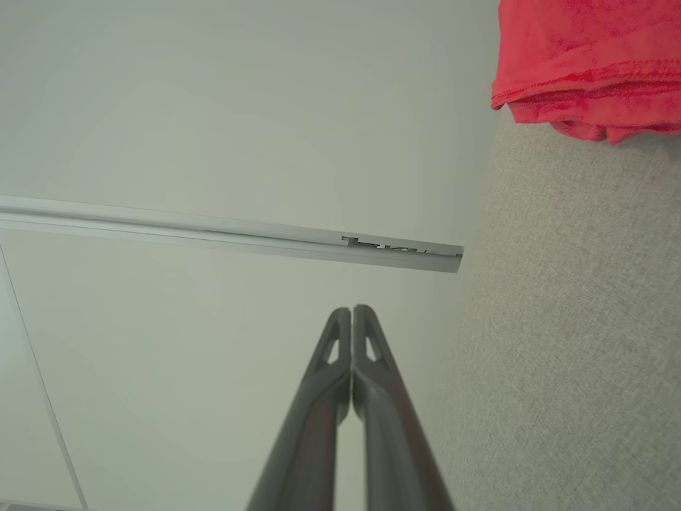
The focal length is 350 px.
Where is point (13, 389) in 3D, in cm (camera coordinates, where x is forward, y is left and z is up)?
(86.4, 84.9, -34.6)

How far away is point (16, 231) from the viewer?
29.22 inches

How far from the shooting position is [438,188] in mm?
704

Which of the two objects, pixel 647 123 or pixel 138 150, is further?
pixel 138 150

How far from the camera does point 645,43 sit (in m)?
0.13

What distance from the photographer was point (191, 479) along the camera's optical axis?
0.99 m

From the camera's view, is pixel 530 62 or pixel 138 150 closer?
pixel 530 62

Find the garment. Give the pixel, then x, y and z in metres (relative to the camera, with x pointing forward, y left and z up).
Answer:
(609, 59), at (0.143, -0.109, 0.080)

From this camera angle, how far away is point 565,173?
0.23 metres

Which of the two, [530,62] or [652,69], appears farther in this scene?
[530,62]

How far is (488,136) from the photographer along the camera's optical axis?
0.66m

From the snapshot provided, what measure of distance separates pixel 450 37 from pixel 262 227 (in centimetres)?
48.4

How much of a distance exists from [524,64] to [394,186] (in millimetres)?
498

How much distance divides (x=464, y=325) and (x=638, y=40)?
11.06 inches

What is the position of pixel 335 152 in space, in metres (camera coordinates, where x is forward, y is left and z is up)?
(0.685, 0.011, 0.196)

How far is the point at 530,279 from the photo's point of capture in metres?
0.25

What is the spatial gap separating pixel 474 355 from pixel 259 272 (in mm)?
554

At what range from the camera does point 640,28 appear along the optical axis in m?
0.13
